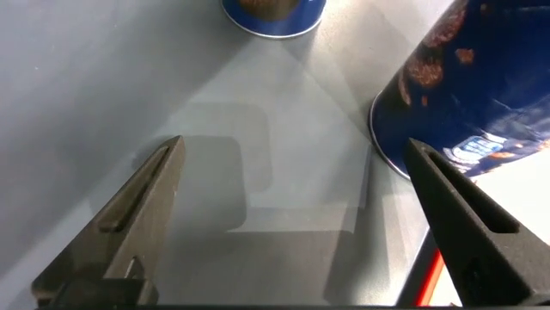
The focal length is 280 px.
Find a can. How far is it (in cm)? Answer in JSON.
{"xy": [271, 18], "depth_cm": 15.2}
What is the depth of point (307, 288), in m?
0.111
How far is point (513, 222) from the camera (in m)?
0.081
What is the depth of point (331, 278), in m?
0.114
